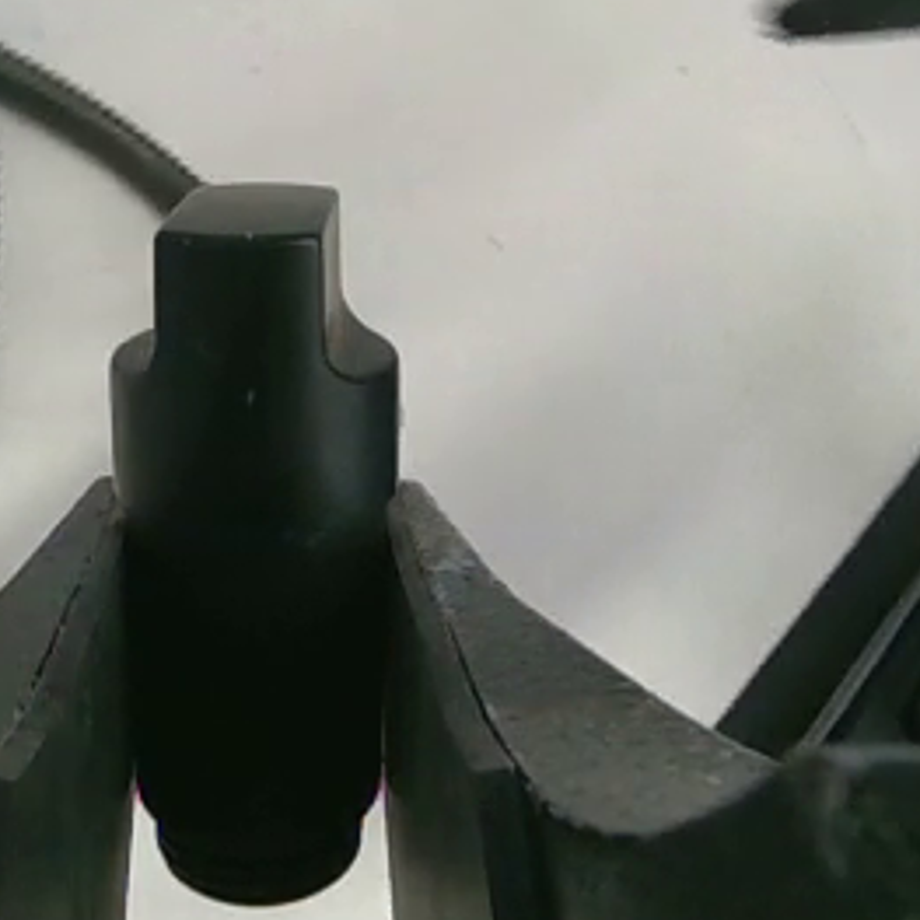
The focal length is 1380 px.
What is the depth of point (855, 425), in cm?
52.7
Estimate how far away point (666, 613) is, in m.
0.44
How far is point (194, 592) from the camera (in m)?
0.11
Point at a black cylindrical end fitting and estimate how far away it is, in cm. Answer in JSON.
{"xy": [257, 400], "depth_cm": 10.9}
